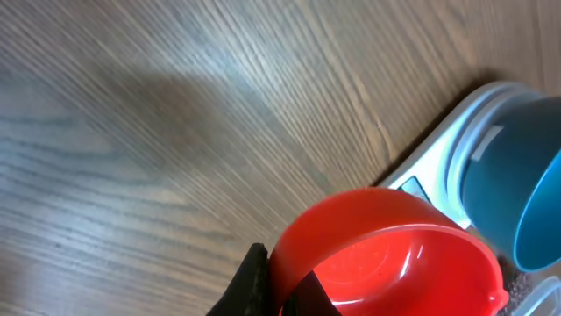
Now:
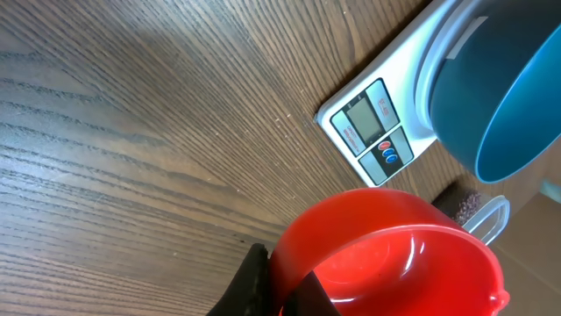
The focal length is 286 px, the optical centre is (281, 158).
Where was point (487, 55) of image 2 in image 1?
[508, 161]
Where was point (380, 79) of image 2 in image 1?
[414, 177]
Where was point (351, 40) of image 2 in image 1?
[385, 146]
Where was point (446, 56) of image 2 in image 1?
[471, 158]
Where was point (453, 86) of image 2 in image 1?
[481, 184]
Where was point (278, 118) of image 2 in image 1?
hidden
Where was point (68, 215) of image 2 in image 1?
[152, 301]
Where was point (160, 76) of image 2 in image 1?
[236, 188]
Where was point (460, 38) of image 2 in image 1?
[482, 142]
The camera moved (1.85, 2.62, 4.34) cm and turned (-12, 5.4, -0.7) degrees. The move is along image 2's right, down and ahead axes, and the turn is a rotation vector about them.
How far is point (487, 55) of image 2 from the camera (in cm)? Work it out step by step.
Same point in image 1: (508, 161)
Lens distortion: small
With the camera's turn undone = (508, 161) rotated by (12, -5.4, 0.7) degrees = (471, 105)
Parallax in y = 105 - 55 = 50 px
Pixels from centre = 105 - 158 = -53 px
Depth = (focal length * move down - pixels from centre * move ahead) / parallax = (286 * 2.62 - (-53) * 4.34) / 50 = (749.32 - (-230.02)) / 50 = 979.34 / 50 = 19.6 cm
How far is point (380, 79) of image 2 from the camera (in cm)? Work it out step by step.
Same point in image 1: (414, 177)
Lens distortion: small
With the camera's turn undone = (414, 177) rotated by (12, -5.4, 0.7) degrees = (383, 119)
Parallax in y = 119 - 79 = 40 px
Pixels from centre = 119 - 158 = -39 px
Depth = (focal length * move down - pixels from centre * move ahead) / parallax = (286 * 2.62 - (-39) * 4.34) / 40 = (749.32 - (-169.26)) / 40 = 918.58 / 40 = 23.0 cm
